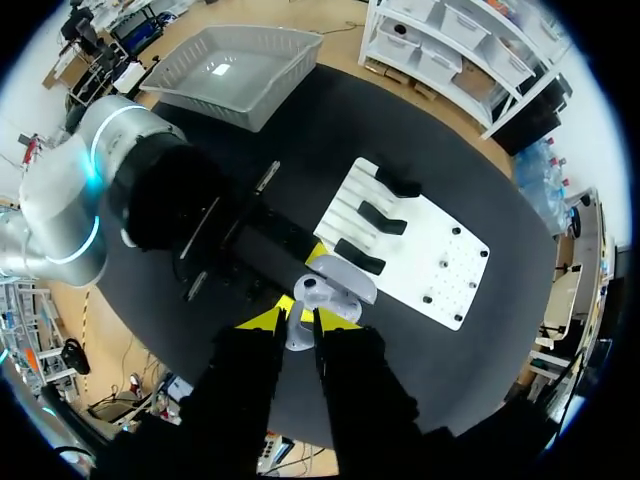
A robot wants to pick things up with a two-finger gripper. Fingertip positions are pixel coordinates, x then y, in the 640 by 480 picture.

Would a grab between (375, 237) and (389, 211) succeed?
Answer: Yes

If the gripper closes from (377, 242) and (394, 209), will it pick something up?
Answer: Yes

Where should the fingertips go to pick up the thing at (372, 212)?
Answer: [[370, 234], [383, 208]]

